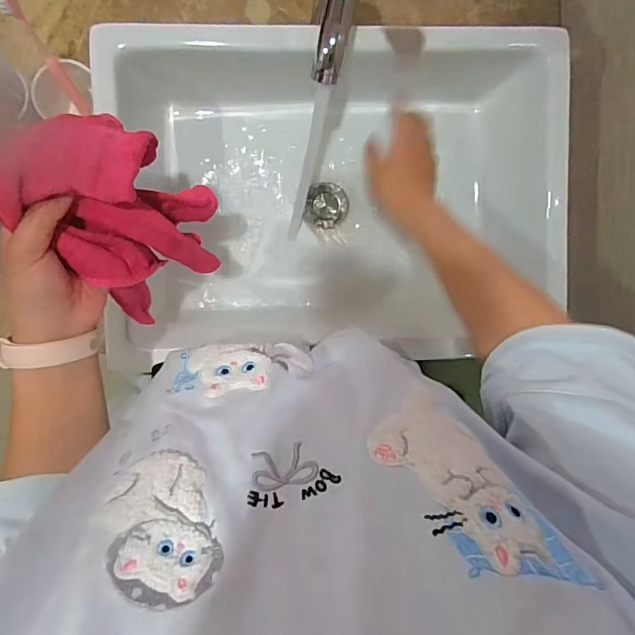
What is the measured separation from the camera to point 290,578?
19.3cm

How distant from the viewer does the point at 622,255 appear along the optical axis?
0.561 m

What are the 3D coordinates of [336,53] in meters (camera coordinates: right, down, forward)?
(0.015, -0.233, 0.374)

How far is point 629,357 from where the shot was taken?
30.6 centimetres

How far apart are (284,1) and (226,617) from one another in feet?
2.169

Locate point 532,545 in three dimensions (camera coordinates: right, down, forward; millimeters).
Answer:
(83, 88, 195)

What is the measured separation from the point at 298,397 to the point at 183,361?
98mm

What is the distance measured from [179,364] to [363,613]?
0.648 ft

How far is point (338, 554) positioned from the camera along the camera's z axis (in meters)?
0.198

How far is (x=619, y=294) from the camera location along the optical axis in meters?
0.573

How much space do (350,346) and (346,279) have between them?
25.0 centimetres

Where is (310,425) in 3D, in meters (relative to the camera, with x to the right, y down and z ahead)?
(-0.005, 0.056, 0.253)

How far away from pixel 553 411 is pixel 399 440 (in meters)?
0.105

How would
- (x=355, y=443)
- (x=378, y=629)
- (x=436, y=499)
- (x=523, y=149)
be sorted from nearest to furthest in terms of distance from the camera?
1. (x=378, y=629)
2. (x=436, y=499)
3. (x=355, y=443)
4. (x=523, y=149)

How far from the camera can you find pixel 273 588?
0.625 ft

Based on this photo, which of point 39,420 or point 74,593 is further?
point 39,420

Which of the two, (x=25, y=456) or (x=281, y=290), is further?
(x=281, y=290)

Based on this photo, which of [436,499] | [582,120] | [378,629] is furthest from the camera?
[582,120]

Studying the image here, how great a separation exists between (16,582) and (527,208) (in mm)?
561

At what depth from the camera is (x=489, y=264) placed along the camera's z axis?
0.408 metres

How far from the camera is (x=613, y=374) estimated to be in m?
0.295

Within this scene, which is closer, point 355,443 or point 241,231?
point 355,443

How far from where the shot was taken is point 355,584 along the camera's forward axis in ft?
0.614
